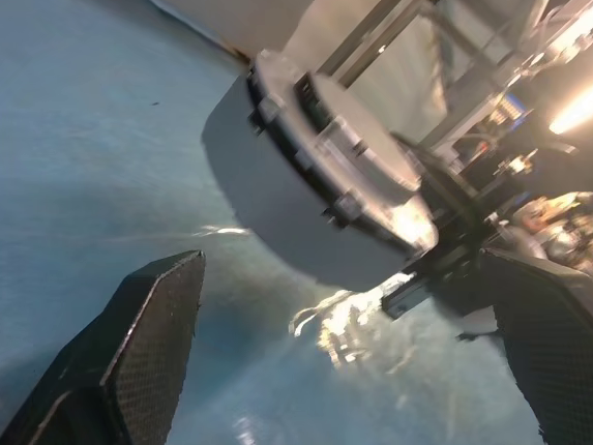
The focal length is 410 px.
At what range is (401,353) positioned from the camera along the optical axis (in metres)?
0.29

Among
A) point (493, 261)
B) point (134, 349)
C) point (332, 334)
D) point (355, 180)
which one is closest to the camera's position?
point (134, 349)

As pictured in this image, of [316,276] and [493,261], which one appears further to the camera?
[316,276]

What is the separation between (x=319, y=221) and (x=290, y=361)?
0.10 m

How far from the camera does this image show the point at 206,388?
14.1 centimetres

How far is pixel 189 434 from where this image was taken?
4.86 inches

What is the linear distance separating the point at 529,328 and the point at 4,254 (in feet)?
0.47

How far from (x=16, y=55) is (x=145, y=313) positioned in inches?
8.28

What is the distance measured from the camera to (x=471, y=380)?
36.1cm

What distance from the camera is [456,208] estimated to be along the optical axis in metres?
0.19

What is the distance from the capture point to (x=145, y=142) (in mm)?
242

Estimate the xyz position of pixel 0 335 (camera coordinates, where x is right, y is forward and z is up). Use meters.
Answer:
(-0.077, 0.104, -0.030)

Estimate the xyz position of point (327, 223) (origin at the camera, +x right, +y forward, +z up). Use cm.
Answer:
(0.9, 11.4, 0.0)

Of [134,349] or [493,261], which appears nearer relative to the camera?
[134,349]

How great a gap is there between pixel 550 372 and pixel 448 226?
0.424ft

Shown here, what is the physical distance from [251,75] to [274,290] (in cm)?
13.1

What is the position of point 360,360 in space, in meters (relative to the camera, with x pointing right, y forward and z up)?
(0.038, 0.240, -0.083)

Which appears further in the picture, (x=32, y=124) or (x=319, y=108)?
(x=32, y=124)

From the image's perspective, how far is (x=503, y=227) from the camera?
0.631 ft

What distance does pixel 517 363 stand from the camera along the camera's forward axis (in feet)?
0.27

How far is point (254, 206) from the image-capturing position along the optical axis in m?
0.12

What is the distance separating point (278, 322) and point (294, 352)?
0.058 feet

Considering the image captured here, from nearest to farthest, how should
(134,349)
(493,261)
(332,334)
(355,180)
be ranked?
(134,349)
(493,261)
(355,180)
(332,334)
